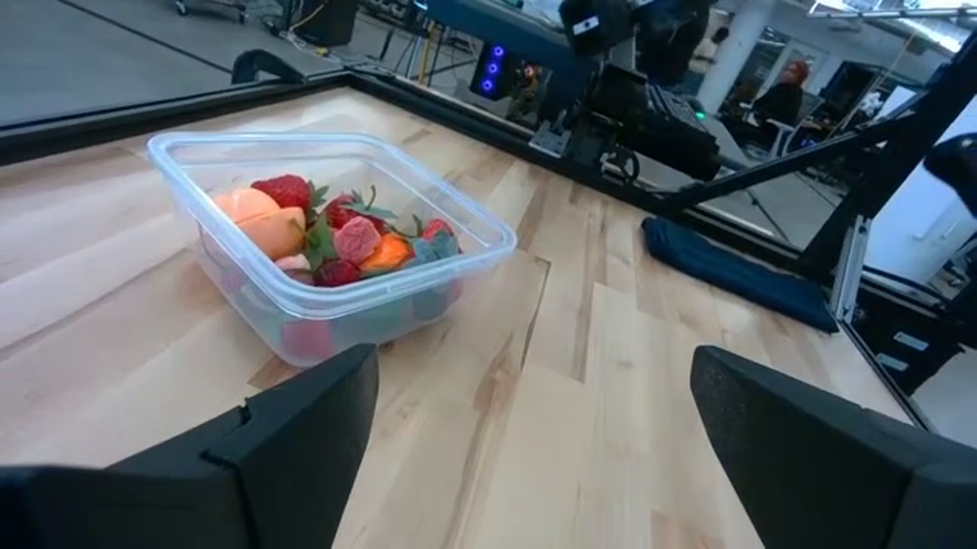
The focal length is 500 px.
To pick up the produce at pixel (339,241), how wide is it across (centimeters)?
2.9 cm
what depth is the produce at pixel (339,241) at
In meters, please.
0.311 m
